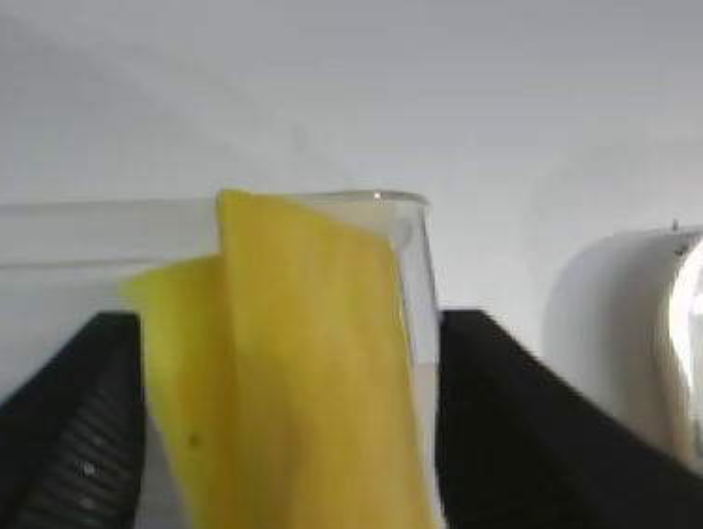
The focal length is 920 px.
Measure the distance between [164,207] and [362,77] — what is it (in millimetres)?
63

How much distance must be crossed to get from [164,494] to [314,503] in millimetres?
76

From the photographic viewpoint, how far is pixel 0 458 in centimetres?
8.1

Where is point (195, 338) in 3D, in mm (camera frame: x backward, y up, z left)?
(-143, -11, 24)

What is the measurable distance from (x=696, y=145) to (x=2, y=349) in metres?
0.19

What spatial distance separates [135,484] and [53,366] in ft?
0.08

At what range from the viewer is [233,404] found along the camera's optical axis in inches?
5.61

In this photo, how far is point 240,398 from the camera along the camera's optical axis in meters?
0.14

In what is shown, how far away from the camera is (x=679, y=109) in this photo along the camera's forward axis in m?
0.25

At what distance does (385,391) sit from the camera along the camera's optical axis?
0.630 ft

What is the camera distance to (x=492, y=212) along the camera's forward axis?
242mm

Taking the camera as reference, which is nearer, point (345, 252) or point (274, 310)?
point (274, 310)

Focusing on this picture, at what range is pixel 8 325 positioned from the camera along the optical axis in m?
0.22

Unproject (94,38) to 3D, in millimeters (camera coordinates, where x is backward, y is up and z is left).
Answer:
(-232, 59, 67)

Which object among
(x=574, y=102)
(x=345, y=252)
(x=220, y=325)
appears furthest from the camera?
(x=574, y=102)

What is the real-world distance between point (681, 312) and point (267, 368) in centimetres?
12.3

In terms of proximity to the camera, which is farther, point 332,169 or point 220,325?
point 332,169

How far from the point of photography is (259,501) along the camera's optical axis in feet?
0.47

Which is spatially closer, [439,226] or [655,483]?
[655,483]

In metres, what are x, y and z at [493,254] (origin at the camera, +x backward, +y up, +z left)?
(-0.241, 0.003, -0.037)

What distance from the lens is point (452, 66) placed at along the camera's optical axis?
0.25 m

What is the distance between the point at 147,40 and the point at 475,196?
0.10 meters

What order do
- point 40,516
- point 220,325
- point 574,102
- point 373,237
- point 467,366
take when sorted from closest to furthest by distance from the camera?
point 40,516 < point 467,366 < point 220,325 < point 373,237 < point 574,102
